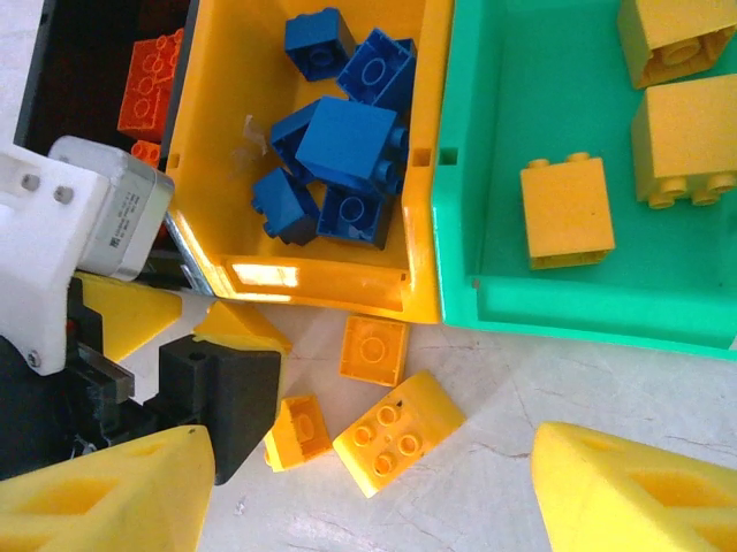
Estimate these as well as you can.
<question>In a mirror-image copy of this picture, where would the sorted yellows be relative to the loose legos: right or left? Return JSON.</question>
<answer>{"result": "left"}</answer>
<question>To shift a zoomed-in viewing window from the loose legos over to the sorted yellows, would the window move left or right? Return JSON.</question>
<answer>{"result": "right"}</answer>
<question>If a waterline drawn on the image rose steadily from its bottom edge, which of the loose legos or the sorted yellows would it reach last? Return JSON.</question>
<answer>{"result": "the sorted yellows"}</answer>
<question>Splitting the photo down the middle, which half would be safe to throw away if the part of the green bin seen at (576, 316) is needed, left or right? Return JSON.</question>
<answer>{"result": "left"}</answer>
<question>Which side of the photo, top or bottom, should a crop start from so that the loose legos disappears before the sorted yellows? Return JSON.</question>
<answer>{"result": "bottom"}</answer>
